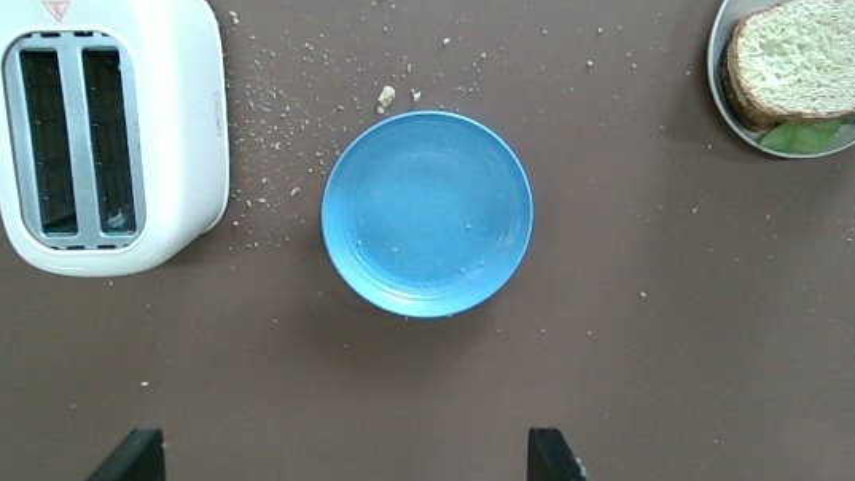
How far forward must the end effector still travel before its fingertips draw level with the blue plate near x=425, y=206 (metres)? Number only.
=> 0.435
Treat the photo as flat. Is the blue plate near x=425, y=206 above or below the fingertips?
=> above
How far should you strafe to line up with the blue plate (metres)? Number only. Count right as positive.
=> +0.046
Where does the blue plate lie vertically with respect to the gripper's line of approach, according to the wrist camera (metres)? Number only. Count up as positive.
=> +0.027
